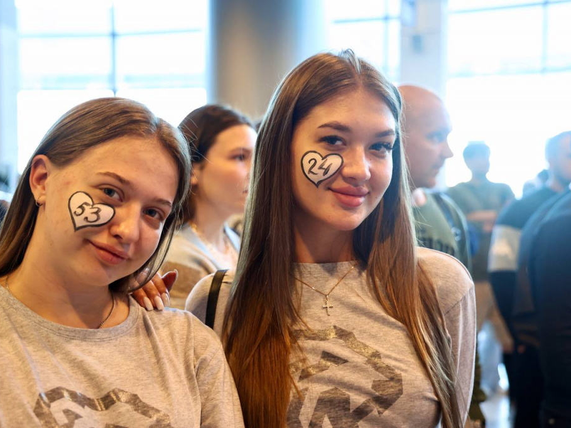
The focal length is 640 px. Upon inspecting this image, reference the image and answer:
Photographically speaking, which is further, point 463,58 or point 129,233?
point 463,58

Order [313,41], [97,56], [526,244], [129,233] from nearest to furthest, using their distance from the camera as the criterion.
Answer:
[129,233] < [526,244] < [313,41] < [97,56]

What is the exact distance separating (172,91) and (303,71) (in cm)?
792

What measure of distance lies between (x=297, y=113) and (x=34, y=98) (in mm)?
9020

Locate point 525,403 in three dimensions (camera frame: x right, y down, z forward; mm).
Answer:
(1259, 994, 3360)

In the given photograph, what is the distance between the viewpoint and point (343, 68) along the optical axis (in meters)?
1.48

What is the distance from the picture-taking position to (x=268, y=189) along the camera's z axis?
1.51 meters

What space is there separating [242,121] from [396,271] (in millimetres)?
1103

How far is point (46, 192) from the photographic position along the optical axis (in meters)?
1.23

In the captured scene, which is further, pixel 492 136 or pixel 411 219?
pixel 492 136

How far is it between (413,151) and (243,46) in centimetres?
226

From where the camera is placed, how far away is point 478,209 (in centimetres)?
489

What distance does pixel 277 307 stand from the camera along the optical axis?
1469 mm

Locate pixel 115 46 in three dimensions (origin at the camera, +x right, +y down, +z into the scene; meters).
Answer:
(-2.47, -2.44, 9.20)

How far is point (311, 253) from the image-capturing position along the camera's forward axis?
5.16ft

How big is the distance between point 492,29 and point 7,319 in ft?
26.4

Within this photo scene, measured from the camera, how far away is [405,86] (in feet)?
8.51

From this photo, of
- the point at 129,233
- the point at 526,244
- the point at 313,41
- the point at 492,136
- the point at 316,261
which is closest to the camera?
the point at 129,233

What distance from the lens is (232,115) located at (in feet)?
7.85

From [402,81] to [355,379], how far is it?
7.01 m

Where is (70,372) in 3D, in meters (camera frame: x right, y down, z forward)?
(-0.39, 0.29, 1.15)

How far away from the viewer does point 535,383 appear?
3.33 m

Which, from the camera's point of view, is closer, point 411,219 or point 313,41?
point 411,219
